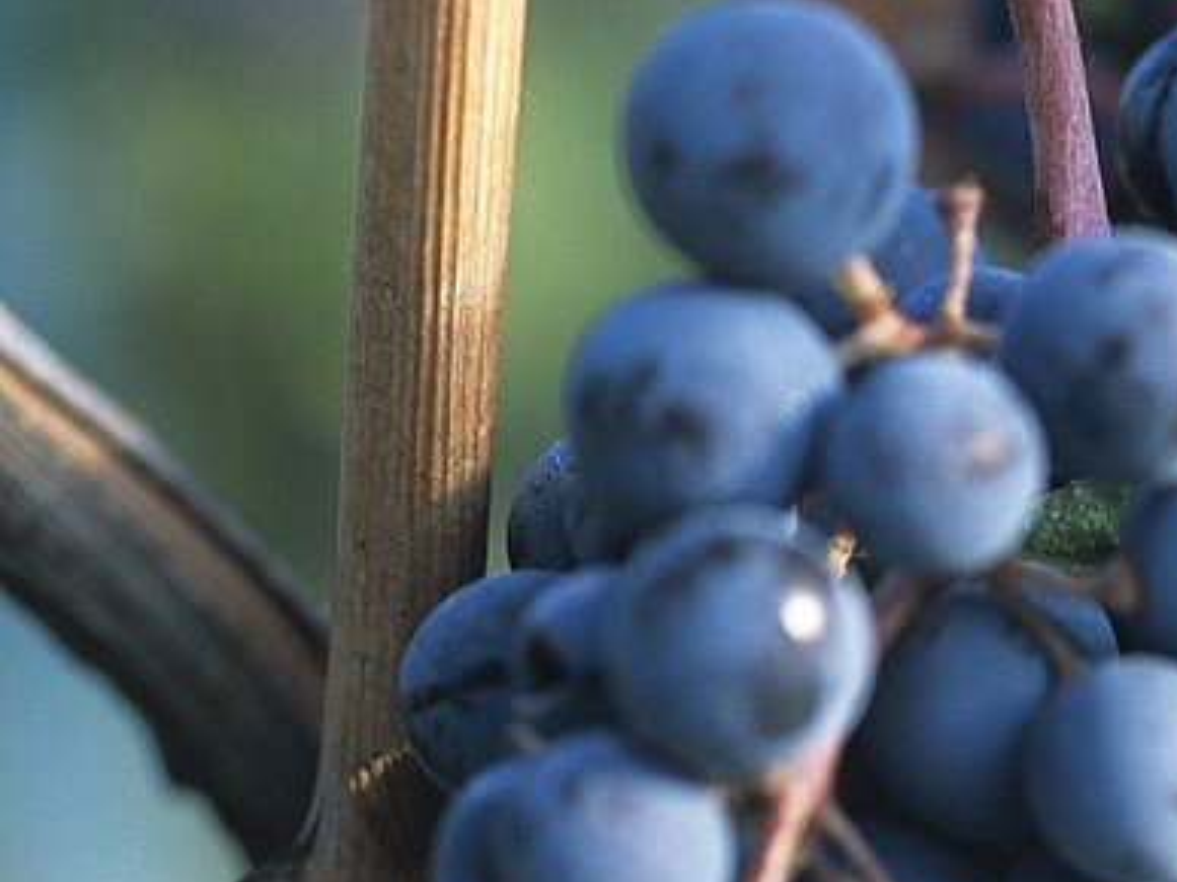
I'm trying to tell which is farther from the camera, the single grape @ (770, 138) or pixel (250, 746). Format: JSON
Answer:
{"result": "pixel (250, 746)"}
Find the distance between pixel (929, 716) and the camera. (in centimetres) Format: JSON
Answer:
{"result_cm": 25.7}
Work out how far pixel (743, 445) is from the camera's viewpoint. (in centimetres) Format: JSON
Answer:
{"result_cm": 24.7}
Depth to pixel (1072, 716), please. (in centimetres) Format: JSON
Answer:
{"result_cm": 25.4}
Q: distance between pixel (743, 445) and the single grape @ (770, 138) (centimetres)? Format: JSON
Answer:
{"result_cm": 1.5}
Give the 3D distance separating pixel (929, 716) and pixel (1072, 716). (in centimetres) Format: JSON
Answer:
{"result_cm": 0.8}
